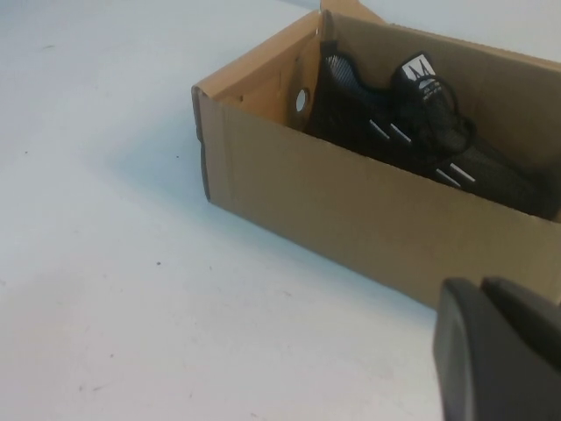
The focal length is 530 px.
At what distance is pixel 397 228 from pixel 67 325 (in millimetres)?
266

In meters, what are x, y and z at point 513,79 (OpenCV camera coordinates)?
(0.216, -0.123, 0.479)

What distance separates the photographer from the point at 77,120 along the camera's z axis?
0.636 metres

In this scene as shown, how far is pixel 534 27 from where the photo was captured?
71.1 centimetres

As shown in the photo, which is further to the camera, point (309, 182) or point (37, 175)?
point (37, 175)

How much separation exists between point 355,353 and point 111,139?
37.6 cm

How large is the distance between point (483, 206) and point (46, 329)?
333 mm

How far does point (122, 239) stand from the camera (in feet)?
1.590

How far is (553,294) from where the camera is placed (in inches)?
13.55

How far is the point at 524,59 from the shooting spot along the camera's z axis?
0.476m

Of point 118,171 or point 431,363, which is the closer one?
point 431,363

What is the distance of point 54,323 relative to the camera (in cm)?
41.8

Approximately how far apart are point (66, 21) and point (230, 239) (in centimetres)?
57.9

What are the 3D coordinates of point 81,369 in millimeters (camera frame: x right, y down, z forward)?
(-140, 112, 387)

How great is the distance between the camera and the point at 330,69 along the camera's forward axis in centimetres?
54.0

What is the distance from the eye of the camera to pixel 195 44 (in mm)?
791

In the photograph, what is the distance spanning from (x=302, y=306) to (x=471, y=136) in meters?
0.228

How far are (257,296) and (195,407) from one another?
0.105m

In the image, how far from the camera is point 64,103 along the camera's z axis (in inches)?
26.17

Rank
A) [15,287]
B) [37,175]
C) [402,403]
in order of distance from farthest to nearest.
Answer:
[37,175], [15,287], [402,403]

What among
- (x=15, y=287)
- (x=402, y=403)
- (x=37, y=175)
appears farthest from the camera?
(x=37, y=175)

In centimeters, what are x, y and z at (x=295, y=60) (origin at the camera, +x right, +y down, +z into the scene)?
(2.4, -16.5, 55.9)
